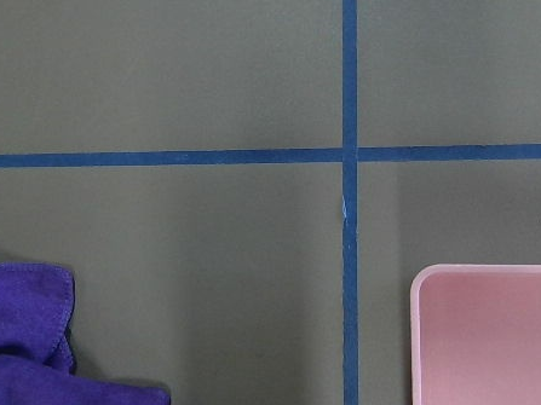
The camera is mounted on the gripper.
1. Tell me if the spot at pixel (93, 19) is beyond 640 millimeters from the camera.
No
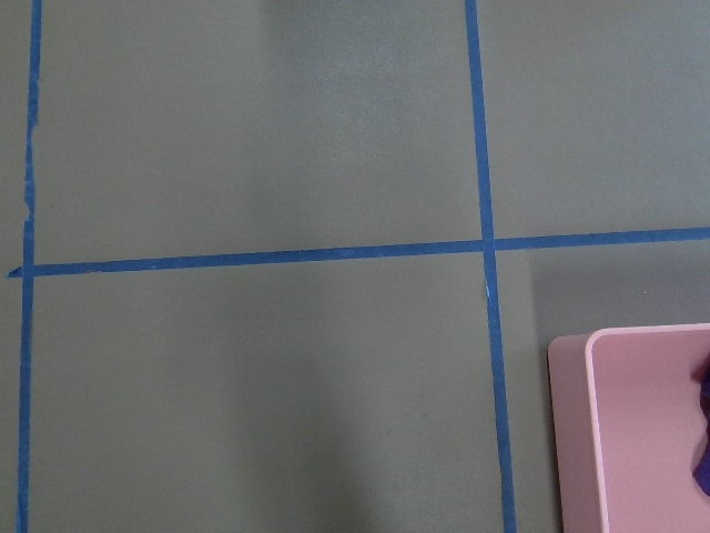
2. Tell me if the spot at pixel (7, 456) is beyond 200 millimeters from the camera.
Yes
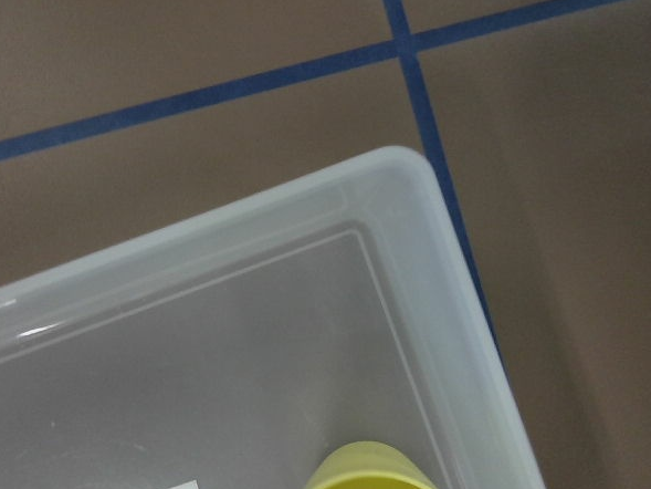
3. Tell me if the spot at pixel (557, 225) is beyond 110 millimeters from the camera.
Yes
